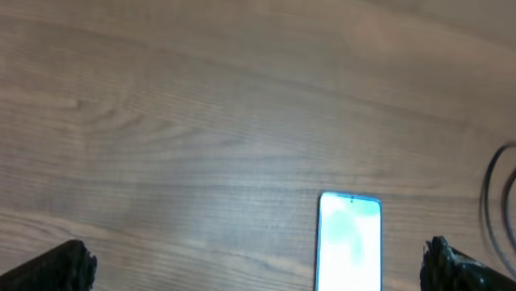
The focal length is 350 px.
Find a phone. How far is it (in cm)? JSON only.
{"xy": [349, 235], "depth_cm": 39.1}
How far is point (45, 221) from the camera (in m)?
0.34
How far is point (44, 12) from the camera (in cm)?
40.1
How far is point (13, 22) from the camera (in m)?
0.39
